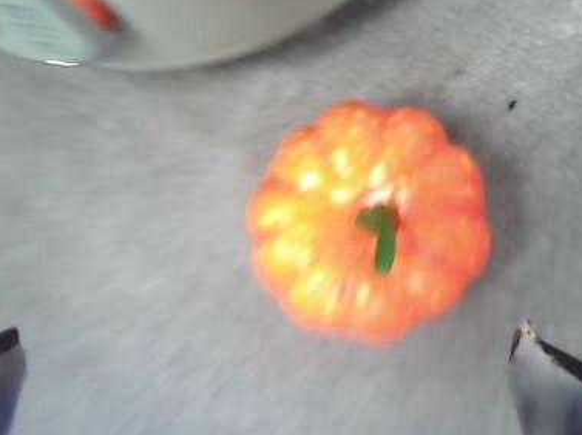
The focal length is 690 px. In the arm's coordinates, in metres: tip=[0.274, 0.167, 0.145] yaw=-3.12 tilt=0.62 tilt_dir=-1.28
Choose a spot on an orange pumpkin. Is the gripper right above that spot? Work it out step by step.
Orange pumpkin: at (369, 227)
Where the gripper would land: (332, 359)
Gap right in the image ≈ 0.016 m
Gap up in the image ≈ 0.041 m
Image right, in the arm's axes = (cos(yaw), sin(yaw)) = (cos(-3.12), sin(-3.12)) = (-1.000, -0.022)
Image up, in the arm's axes = (-sin(yaw), cos(yaw)) = (0.022, -1.000)
Move = gap right · image right + gap up · image up = 0.016 · (-1.000, -0.022) + 0.041 · (0.022, -1.000) = (-0.015, -0.041) m
Goal = tip + move = (0.274, 0.167) + (-0.015, -0.041) = (0.259, 0.126) m
Length of the move = √((-0.015)² + (-0.041)²) = 0.044 m
Lined up (within 0.02 m)? 0.044 ≥ 0.02, so no
